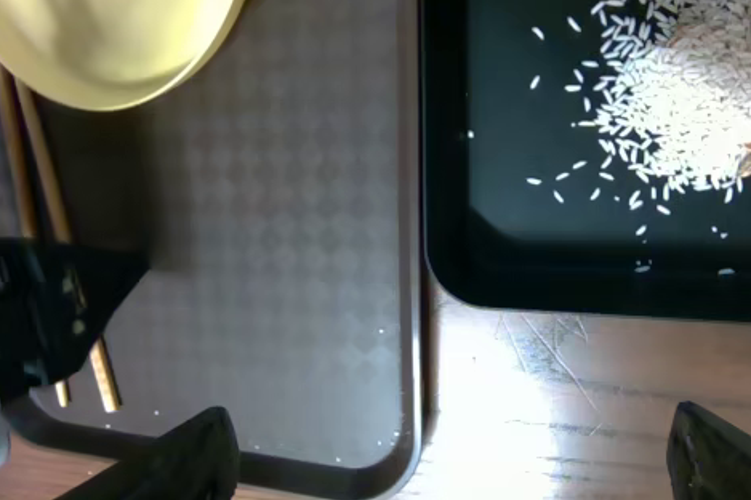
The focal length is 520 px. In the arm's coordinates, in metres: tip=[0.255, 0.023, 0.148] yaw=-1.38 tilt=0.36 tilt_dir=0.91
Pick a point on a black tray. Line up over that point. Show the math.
Black tray: pixel (522, 252)
Going straight down, the gripper lands at: (516, 296)
Gap right in the picture ≈ -0.001 m
Gap up in the picture ≈ 0.015 m
Picture right, in the arm's axes = (cos(yaw), sin(yaw)) = (cos(-1.38), sin(-1.38)) = (0.190, -0.982)
Picture up, in the arm's axes = (-sin(yaw), cos(yaw)) = (0.982, 0.190)
Move = gap right × picture right + gap up × picture up = -0.001 × (0.190, -0.982) + 0.015 × (0.982, 0.190) = (0.015, 0.004) m
Goal = tip + move = (0.255, 0.023) + (0.015, 0.004) = (0.270, 0.027) m
Length of the move = √(0.015² + 0.004²) = 0.016 m
Lined up to begin with (within 0.02 m)? 0.016 < 0.02, so yes
